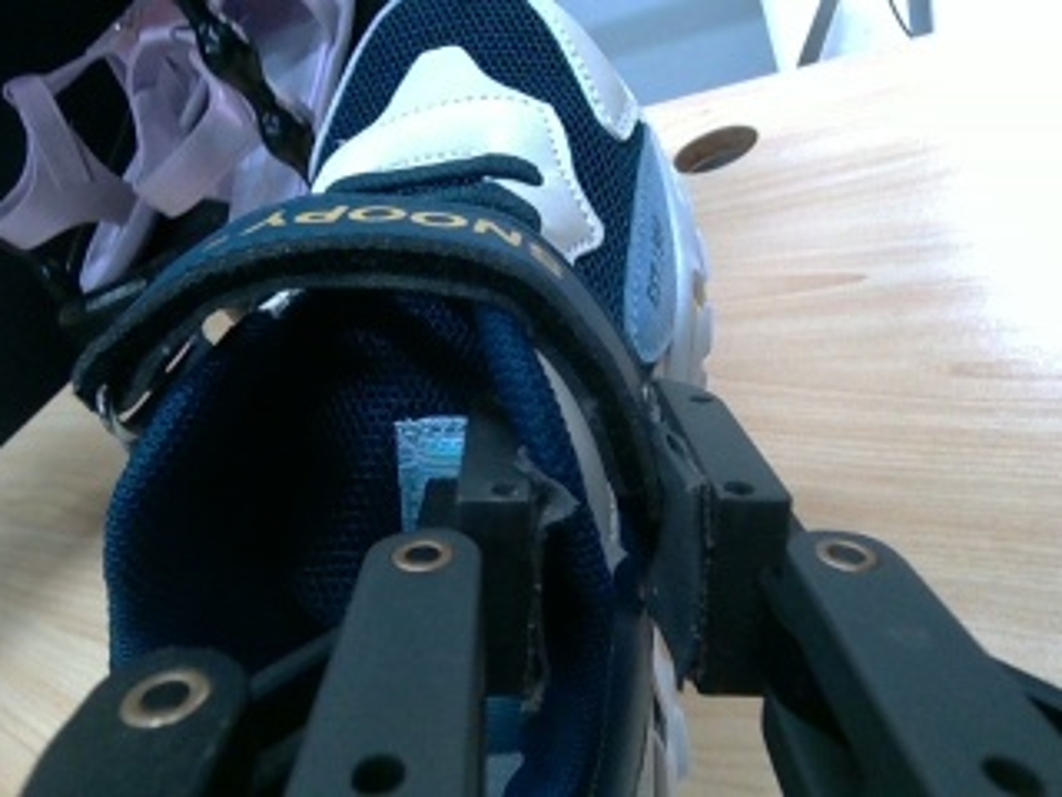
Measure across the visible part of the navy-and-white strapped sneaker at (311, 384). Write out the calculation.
Physical size: about 7.3 cm
Endpoints: (78, 371), (644, 403)
Size in pixels = sqrt((644 - 78)^2 + (403 - 371)^2) = 567 px
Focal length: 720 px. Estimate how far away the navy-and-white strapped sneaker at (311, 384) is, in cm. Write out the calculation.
Distance from the camera = focal length * physical size / size in pixels = 720 * 7.3 / 567 = 9.3 cm
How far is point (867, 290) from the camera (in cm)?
28.1
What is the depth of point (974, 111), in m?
0.332
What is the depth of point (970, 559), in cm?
19.3
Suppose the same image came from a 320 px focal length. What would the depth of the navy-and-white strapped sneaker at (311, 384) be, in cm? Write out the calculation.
Distance from the camera = focal length * physical size / size in pixels = 320 * 7.3 / 567 = 4.1 cm
